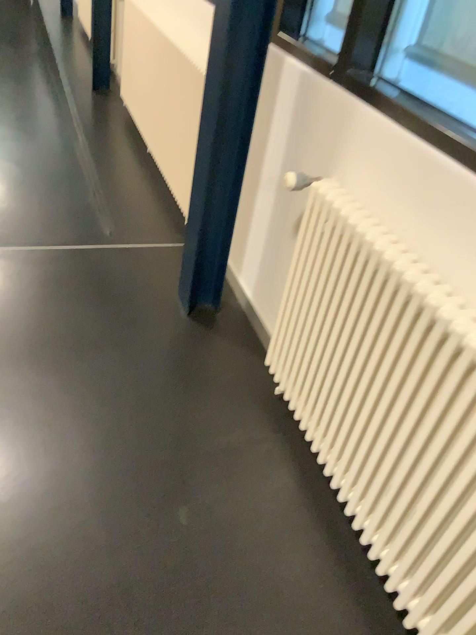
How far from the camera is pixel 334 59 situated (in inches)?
68.0

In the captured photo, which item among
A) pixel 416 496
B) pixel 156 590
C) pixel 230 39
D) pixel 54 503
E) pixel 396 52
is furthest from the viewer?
pixel 230 39

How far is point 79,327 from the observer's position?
2.14m

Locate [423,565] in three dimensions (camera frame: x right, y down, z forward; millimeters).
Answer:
(452, 616, 1274)

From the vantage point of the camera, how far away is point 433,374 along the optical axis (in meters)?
1.16

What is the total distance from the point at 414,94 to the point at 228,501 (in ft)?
4.49

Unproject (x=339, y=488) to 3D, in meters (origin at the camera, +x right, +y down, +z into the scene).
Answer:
(0.32, 0.55, 1.63)

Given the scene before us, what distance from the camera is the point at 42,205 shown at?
2953 millimetres

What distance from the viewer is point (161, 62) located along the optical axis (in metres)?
3.30

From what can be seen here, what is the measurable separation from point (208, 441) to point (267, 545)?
40 cm

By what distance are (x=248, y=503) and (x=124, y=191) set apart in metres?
2.18

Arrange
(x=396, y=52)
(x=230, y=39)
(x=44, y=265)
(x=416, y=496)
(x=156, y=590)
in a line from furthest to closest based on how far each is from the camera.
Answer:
(x=44, y=265) > (x=230, y=39) > (x=396, y=52) > (x=156, y=590) > (x=416, y=496)

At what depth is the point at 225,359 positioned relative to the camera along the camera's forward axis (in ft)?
7.01

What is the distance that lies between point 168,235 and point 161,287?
47 centimetres

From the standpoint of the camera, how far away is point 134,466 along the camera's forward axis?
166 cm

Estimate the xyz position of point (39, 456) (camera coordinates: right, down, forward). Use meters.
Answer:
(-0.61, 0.45, 1.63)

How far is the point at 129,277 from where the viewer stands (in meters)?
2.47

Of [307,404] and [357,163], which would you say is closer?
[357,163]

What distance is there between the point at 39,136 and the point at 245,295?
2480 mm

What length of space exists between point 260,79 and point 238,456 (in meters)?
1.42

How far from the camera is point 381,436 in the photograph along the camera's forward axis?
4.53ft

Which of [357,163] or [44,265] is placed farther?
[44,265]

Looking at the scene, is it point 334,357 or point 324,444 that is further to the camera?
point 324,444
